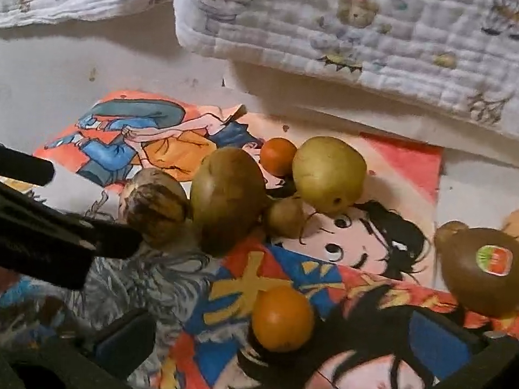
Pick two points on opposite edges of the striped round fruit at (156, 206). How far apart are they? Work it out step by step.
Actual span ≈ 4.7 cm
Opposite edges: (127, 182), (181, 227)
Apparent span = √((181 − 127)² + (227 − 182)²) = 70 px
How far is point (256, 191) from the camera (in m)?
0.266
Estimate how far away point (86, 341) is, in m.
0.089
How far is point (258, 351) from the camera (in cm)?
21.4
